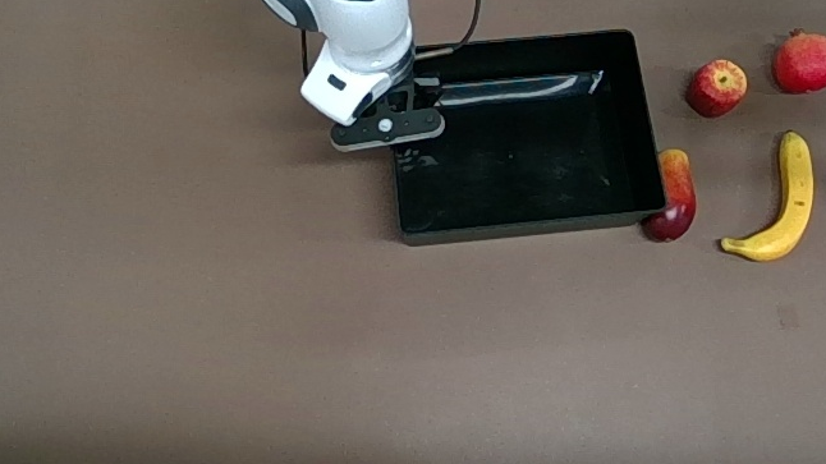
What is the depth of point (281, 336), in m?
1.038
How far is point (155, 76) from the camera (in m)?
1.149
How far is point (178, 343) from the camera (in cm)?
103.1
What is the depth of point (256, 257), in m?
1.068
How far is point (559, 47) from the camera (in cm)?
109.0
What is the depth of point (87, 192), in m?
1.095
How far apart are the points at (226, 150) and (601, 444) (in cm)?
59.9
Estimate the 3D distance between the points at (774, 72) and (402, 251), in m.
0.572
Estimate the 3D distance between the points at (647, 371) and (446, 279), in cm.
26.9
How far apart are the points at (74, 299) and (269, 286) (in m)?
0.244
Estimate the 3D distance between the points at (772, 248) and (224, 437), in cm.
71.4
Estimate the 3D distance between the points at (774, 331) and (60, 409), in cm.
88.0
